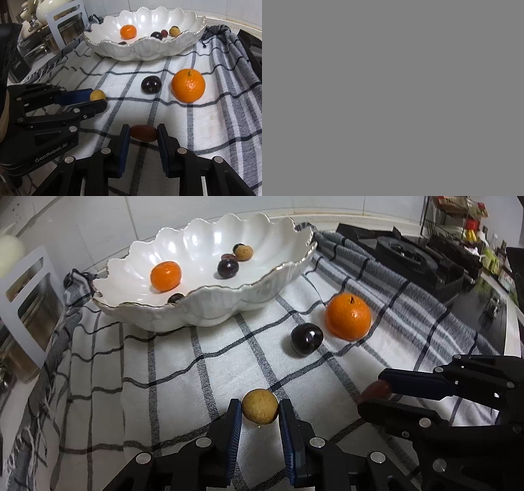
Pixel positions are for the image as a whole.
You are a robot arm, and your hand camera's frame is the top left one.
Between the white metal stand at column 67, row 20 and the reddish-brown jujube at column 144, row 133, the one closer to the camera is the reddish-brown jujube.
Between the checked cloth at column 232, row 116 and the dark plum at column 151, row 84, the one closer to the camera is the checked cloth.
The span of the dark plum at column 151, row 84 from edge to edge is 29 mm.
